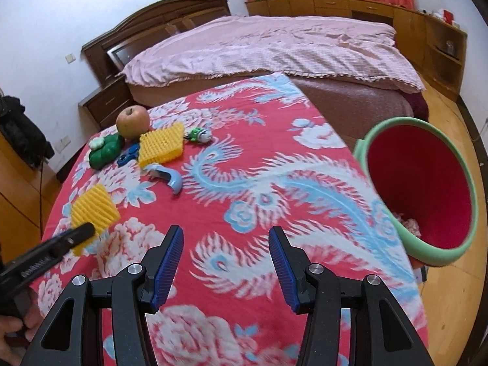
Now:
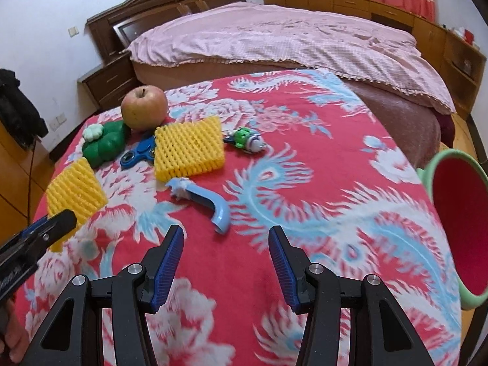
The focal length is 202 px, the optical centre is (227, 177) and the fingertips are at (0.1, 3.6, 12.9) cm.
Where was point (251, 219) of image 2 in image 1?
[196, 184]
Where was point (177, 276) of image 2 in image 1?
[147, 224]
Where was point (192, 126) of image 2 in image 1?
[164, 131]
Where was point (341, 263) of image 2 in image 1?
[255, 206]
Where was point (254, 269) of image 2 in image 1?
[195, 214]
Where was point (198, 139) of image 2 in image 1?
[167, 139]
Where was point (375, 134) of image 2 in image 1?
[306, 116]
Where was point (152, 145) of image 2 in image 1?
[138, 147]
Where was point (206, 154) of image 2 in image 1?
[170, 147]
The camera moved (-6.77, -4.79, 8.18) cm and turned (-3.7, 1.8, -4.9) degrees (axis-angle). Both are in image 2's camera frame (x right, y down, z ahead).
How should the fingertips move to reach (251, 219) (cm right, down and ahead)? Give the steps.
In image 1: (196, 184)
Lens distortion: small
Without the rotation = (196, 184) rotated by (3.7, -1.8, 4.9) degrees = (190, 168)
Disparity in x = 190 - 251 = -61 px
Pixels from centre = 190 - 227 = -37 px
Depth = (focal length * move right - pixels from centre * move ahead) / disparity = (202 * (-6.77) - (-37) * 8.18) / (-61) = (-1367.54 - (-302.66)) / (-61) = -1064.88 / (-61) = 17.5 cm
Right of the camera = (x - centre x) * depth / focal length = (251 - 227) * 17.5 / 202 = 2.1 cm
Down from the camera = (y - centre y) * depth / focal length = (219 - 177) * 17.5 / 202 = 3.6 cm
From the fingertips = (right, down, depth) - fingertips = (2.1, 3.6, 17.5) - (0.1, 3.6, 12.9) = (2.0, 0.0, 4.6) cm
If I closed now, would that point be between the fingertips? no
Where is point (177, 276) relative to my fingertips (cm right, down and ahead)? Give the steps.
In image 1: (147, 224)
Lens distortion: too large to triangulate
Estimated depth ≈ 14.9 cm
Right of the camera ≈ -4.1 cm
Down from the camera ≈ 8.1 cm
From the fingertips = (right, down, depth) - fingertips = (-4.1, 8.1, 14.9) - (0.1, 3.6, 12.9) = (-4.2, 4.5, 2.0) cm
If I closed now, would that point be between the fingertips? no
